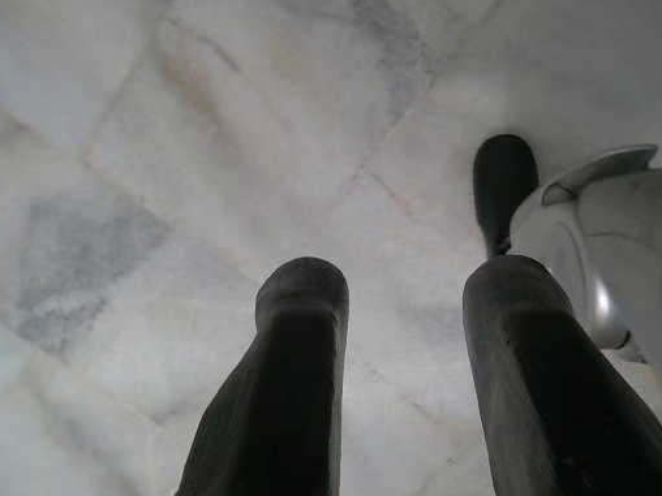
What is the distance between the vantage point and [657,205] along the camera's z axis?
17.1 centimetres

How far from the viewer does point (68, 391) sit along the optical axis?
68.3 centimetres

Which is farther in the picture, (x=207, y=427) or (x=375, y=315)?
(x=375, y=315)

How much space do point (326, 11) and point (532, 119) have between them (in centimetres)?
23.8

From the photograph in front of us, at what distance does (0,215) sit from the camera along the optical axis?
25.43 inches

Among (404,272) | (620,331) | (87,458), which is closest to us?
(620,331)

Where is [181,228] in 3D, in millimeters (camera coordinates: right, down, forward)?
(-169, -22, 616)

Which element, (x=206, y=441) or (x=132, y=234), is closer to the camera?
(x=206, y=441)

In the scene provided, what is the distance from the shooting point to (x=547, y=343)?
6.8 centimetres

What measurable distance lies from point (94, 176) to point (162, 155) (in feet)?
0.279

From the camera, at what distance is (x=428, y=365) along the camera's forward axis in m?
0.605

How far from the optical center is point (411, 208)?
0.572 metres

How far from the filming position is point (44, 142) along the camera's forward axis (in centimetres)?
61.8

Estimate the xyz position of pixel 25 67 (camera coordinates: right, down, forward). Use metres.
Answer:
(-0.333, -0.198, 0.603)

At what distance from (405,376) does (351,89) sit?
328 millimetres

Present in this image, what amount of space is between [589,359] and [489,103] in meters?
0.515

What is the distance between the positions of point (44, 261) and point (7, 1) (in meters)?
0.286

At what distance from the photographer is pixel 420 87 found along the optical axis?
0.544m

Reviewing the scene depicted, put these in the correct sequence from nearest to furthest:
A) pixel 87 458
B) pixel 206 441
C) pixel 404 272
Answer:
pixel 206 441 < pixel 404 272 < pixel 87 458

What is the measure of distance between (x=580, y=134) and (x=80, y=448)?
0.710m

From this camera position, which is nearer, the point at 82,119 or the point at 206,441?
the point at 206,441

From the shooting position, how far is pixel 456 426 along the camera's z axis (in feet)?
2.012

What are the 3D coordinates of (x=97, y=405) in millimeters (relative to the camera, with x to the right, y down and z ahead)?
(-293, 198, 682)
